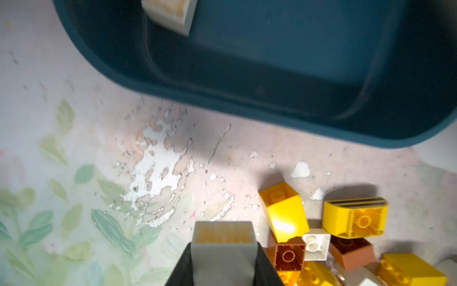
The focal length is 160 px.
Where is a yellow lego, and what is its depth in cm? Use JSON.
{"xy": [281, 201], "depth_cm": 14.4}
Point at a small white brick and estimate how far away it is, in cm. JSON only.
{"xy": [316, 239], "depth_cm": 18.0}
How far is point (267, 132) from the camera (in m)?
0.159
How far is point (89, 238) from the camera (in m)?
0.177
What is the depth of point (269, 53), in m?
0.142
